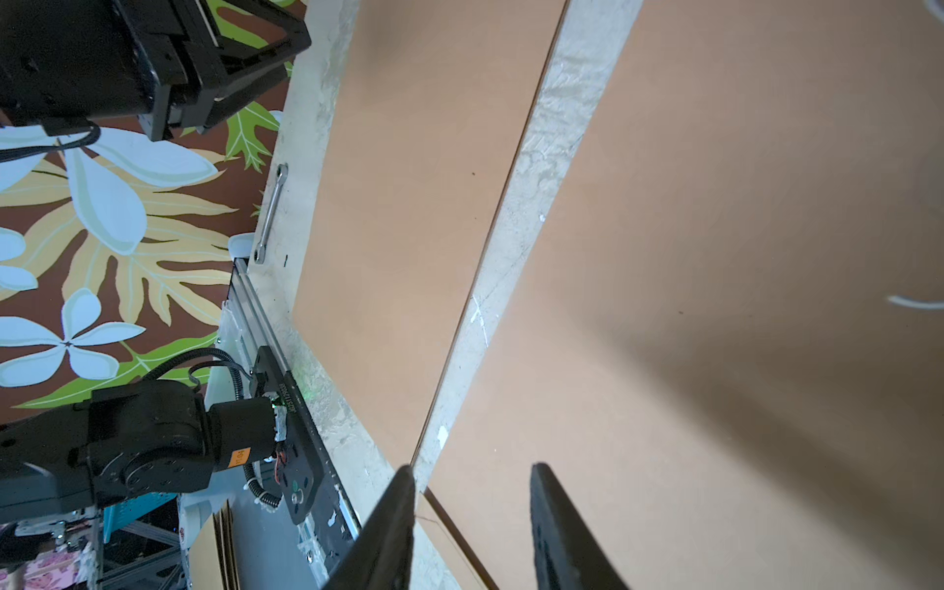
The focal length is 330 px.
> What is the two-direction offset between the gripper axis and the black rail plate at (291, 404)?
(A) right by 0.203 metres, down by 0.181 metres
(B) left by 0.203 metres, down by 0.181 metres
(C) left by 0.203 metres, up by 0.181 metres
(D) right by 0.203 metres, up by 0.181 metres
B
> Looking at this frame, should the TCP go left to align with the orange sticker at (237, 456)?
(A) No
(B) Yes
B
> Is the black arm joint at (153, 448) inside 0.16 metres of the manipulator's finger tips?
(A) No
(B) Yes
A
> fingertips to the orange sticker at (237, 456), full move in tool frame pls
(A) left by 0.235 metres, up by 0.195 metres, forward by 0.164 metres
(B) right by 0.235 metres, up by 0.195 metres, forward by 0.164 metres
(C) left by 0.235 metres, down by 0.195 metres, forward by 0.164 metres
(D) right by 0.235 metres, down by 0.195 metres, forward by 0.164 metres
C
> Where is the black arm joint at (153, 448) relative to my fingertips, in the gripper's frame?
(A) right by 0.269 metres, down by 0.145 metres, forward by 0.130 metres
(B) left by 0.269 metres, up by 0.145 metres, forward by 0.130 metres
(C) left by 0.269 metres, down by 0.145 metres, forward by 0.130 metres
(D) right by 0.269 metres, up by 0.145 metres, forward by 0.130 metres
C
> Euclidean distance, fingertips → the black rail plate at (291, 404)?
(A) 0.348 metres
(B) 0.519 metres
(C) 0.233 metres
A
